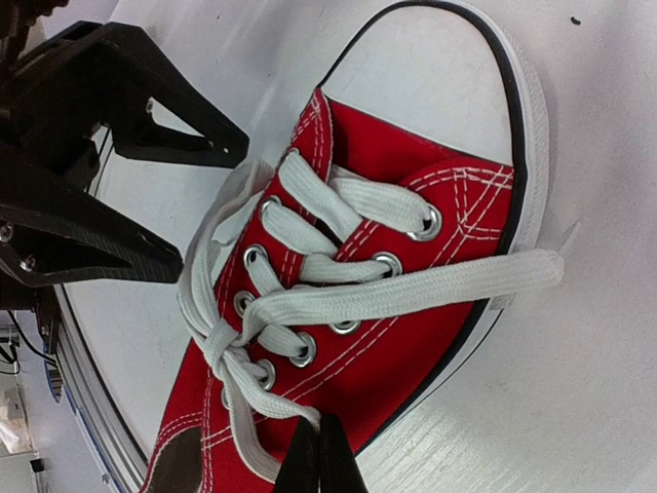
Estimate the distance from the camera to the knot at column 218, row 344. Roughly is fine.
9 cm.
distance from the knot at column 218, row 344 to the spot at pixel column 482, row 73? Roughly is fine.
10 cm.
How far back from the lens is the spot at pixel column 145, row 438? Roughly is fine.
23 cm.
